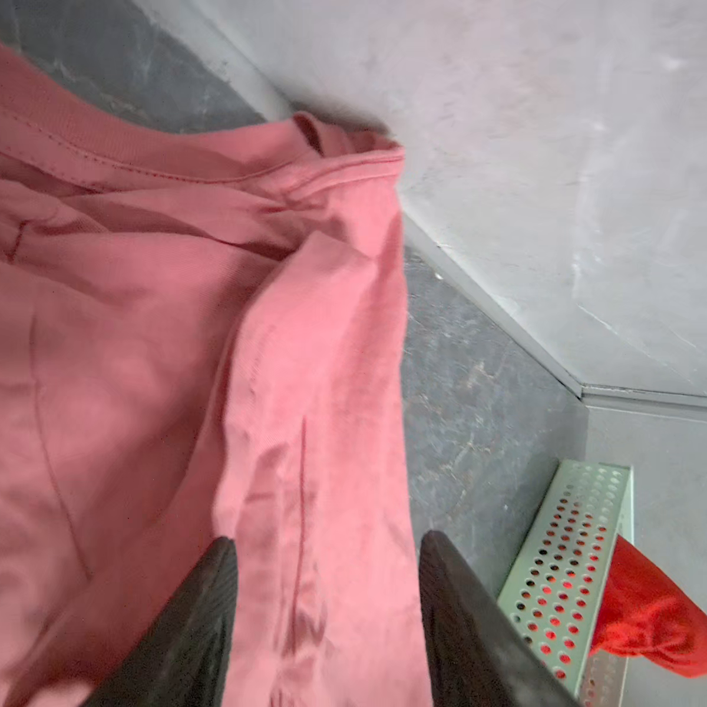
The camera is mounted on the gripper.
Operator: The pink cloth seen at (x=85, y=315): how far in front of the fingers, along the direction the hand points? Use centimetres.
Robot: 4.8
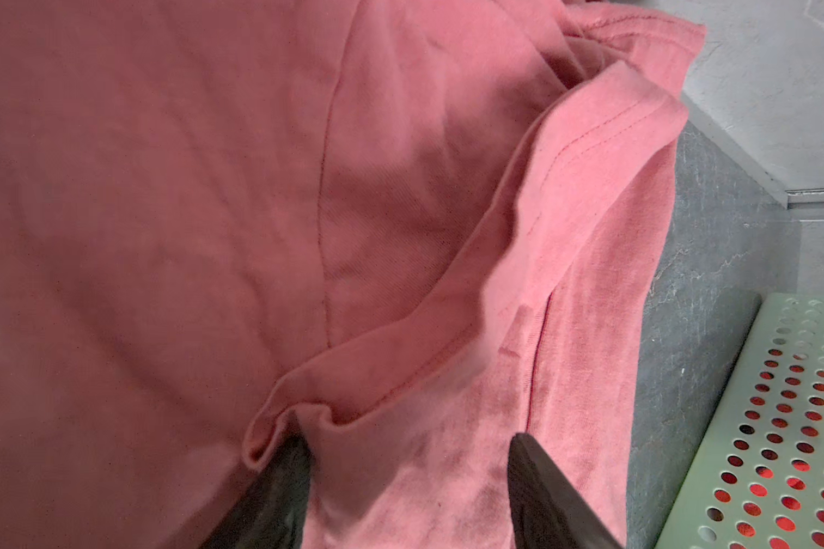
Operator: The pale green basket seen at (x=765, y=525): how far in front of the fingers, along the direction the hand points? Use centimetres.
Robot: 6.7
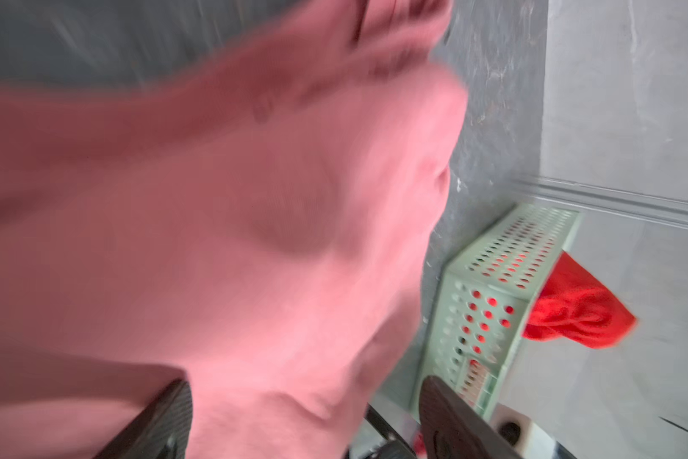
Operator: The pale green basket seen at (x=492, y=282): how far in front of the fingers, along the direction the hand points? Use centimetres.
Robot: 17.0
